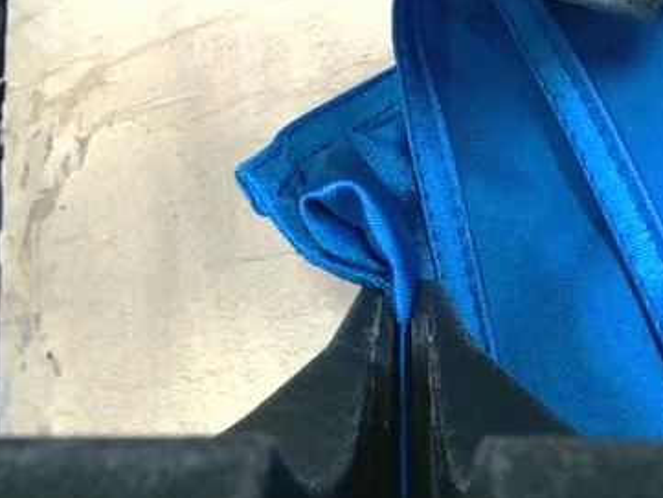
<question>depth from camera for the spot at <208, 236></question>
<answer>approximately 0.205 m</answer>
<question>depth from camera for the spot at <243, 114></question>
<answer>approximately 0.212 m</answer>
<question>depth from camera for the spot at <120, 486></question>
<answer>approximately 0.034 m</answer>
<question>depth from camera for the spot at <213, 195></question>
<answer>approximately 0.209 m</answer>
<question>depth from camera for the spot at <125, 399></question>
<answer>approximately 0.202 m</answer>
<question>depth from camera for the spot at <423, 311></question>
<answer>approximately 0.123 m</answer>
